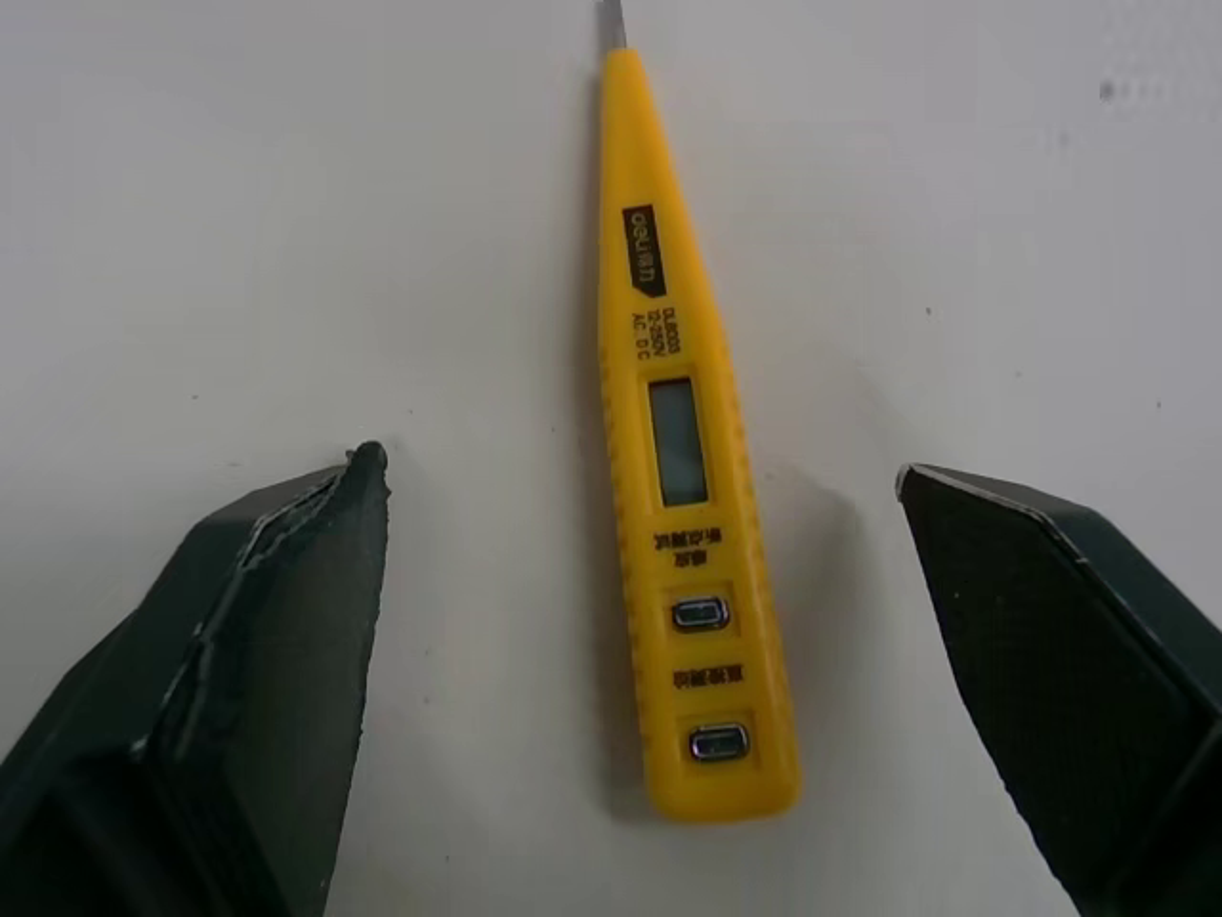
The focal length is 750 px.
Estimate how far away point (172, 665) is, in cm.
5.6
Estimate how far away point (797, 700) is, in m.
0.10
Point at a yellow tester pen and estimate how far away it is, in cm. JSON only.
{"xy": [678, 438], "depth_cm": 9.6}
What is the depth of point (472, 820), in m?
0.09
